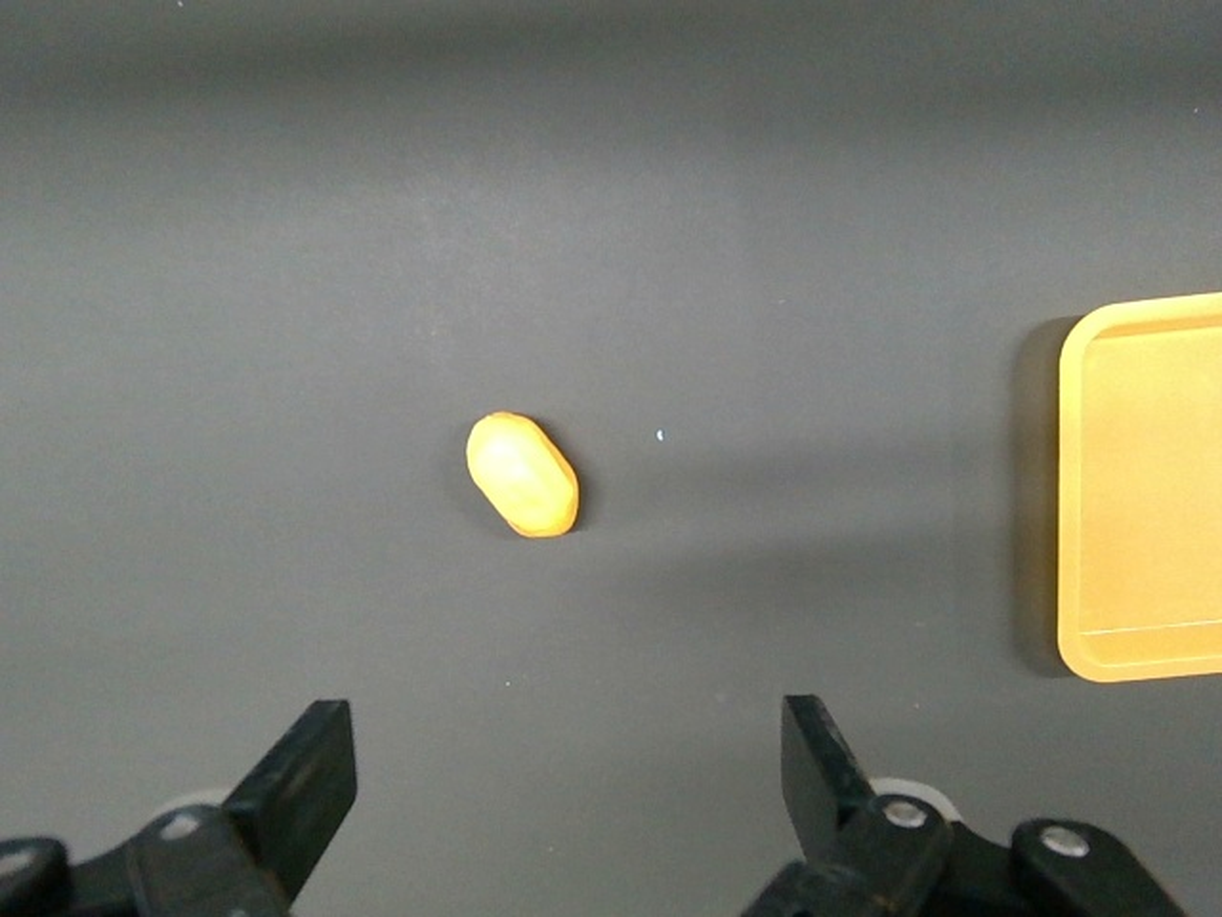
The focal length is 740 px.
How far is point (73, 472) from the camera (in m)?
0.53
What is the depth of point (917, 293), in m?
0.50
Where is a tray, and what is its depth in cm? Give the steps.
Position in the image: (1138, 564)
Edges: (1139, 302), (1139, 679)
Size in pixels = 679 − 302 = 377 px
Real size ≈ 26.4 cm
Depth = focal length × real size / size in pixels = 740 × 26.4 / 377 = 51.8 cm
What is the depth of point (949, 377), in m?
0.51
